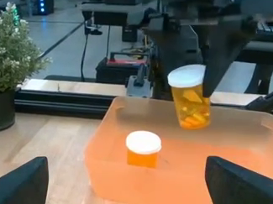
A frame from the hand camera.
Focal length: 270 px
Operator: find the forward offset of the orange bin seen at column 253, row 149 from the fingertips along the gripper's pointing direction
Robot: 29.4 centimetres or so.
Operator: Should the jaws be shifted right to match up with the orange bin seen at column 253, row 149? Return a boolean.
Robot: true
